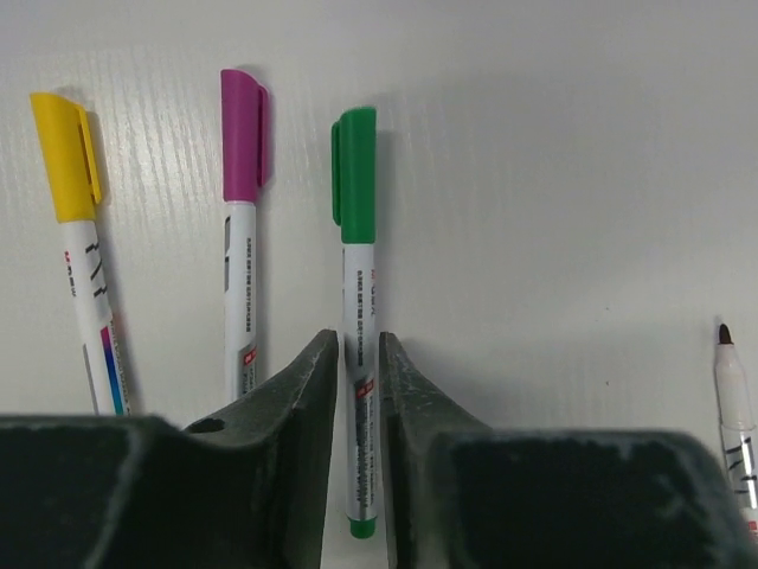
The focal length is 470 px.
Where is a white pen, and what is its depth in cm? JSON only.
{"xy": [738, 426], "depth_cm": 16.0}
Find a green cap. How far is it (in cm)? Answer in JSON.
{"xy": [353, 133], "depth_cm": 14.1}
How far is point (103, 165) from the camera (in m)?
0.156
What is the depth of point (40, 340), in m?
0.159
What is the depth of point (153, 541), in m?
0.036
